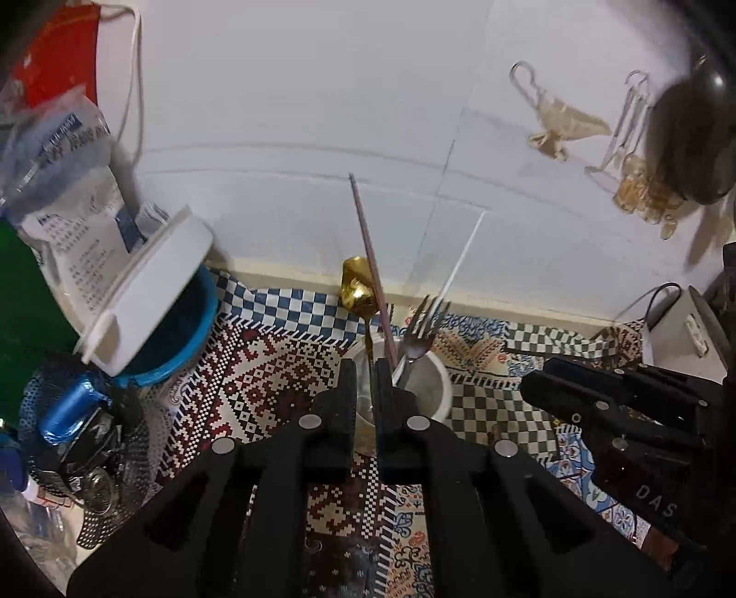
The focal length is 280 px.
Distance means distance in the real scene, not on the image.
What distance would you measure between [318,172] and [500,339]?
311 mm

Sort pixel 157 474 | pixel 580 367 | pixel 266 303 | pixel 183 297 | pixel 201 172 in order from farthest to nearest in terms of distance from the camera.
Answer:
pixel 266 303
pixel 183 297
pixel 201 172
pixel 157 474
pixel 580 367

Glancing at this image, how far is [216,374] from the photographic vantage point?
273 mm

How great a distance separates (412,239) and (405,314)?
0.10 meters

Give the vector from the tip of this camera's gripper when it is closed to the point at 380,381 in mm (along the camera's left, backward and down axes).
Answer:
(-5, 30, -3)

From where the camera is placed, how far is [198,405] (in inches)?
9.59

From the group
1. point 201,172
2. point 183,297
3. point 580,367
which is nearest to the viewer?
point 580,367

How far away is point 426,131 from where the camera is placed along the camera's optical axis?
21.7cm

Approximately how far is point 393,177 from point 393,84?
0.299 feet

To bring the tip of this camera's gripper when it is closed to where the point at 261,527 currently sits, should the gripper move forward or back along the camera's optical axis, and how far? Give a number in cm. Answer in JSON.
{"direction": "back", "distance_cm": 9.0}

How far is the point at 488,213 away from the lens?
273 mm

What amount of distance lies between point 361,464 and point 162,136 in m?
0.40

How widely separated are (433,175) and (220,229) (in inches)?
9.82

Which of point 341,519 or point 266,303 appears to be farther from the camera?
point 266,303

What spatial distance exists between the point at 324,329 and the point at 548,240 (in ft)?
0.97

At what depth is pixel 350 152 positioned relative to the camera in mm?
237

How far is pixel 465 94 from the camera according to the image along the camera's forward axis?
187 mm

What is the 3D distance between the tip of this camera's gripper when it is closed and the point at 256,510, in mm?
90

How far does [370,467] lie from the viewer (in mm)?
237

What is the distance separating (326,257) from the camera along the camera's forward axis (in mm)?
329

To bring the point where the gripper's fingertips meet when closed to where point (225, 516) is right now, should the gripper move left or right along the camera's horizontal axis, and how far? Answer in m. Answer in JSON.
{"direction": "left", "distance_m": 0.032}

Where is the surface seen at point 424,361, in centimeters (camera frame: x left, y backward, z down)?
(-4.6, -22.7, 5.4)

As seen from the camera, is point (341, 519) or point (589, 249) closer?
point (341, 519)

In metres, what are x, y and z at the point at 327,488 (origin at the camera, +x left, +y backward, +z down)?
(0.038, -0.216, 0.178)

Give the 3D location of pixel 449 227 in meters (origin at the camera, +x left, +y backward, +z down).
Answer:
(-0.086, -0.289, -0.075)

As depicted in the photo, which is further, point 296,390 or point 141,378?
point 296,390

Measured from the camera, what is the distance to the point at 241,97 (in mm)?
192
